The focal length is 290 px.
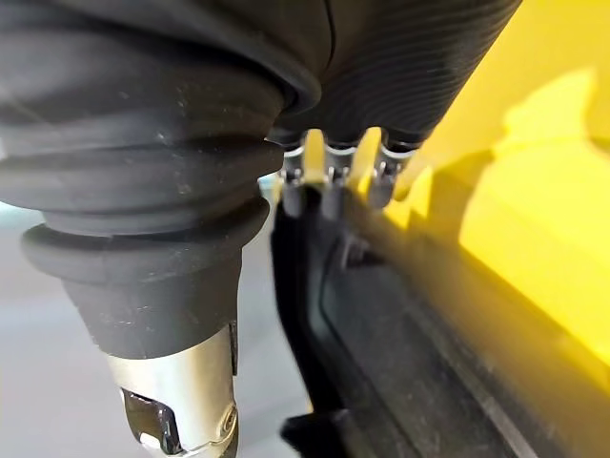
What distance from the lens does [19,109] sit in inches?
1.34

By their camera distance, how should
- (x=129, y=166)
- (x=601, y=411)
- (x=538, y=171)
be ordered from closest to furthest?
(x=129, y=166) < (x=601, y=411) < (x=538, y=171)

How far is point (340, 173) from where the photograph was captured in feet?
0.467

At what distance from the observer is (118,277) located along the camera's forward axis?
0.049 meters

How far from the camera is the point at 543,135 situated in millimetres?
124

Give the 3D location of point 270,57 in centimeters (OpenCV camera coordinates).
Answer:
(-0.4, -2.7, 4.3)

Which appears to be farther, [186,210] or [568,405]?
[568,405]

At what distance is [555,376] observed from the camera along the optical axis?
0.106m

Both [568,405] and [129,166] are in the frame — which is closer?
[129,166]

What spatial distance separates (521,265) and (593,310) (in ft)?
0.102

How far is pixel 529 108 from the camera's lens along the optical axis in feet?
0.417

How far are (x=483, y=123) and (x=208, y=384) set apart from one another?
0.545 feet

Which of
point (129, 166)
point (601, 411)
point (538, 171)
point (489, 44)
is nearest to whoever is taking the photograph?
point (129, 166)

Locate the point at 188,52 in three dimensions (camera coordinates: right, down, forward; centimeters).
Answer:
(-1.4, -2.4, 3.6)

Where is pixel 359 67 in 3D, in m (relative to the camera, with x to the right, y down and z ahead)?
(0.014, -0.038, 0.063)

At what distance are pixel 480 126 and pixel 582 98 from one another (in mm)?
40

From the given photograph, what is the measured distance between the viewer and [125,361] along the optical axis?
0.199 feet

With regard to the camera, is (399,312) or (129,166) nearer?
(129,166)

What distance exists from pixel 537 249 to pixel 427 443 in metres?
0.102

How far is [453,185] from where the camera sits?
164 millimetres

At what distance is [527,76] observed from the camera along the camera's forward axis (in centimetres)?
12.5

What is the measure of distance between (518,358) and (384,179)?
92mm
